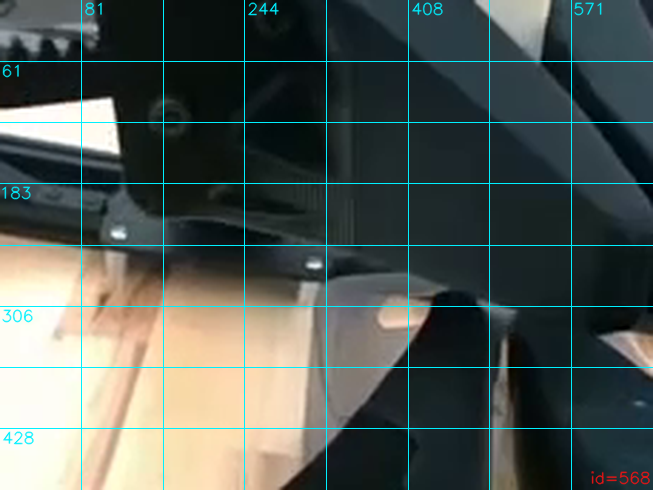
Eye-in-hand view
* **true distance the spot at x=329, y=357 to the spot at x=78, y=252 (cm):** 15
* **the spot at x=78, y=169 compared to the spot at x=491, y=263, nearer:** spot at x=491, y=263
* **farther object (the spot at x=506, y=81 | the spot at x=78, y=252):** spot at x=78, y=252
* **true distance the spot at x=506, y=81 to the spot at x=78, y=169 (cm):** 50
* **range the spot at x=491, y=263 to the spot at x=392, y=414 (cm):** 2
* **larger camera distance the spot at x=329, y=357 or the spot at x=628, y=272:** spot at x=329, y=357
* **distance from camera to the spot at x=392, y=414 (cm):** 8
